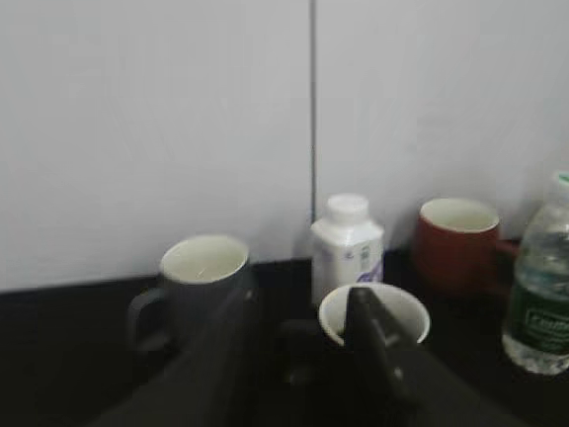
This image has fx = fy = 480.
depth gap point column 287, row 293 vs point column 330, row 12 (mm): 103
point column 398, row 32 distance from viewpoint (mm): 504
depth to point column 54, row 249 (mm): 568
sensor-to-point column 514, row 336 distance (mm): 467
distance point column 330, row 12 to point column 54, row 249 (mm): 403
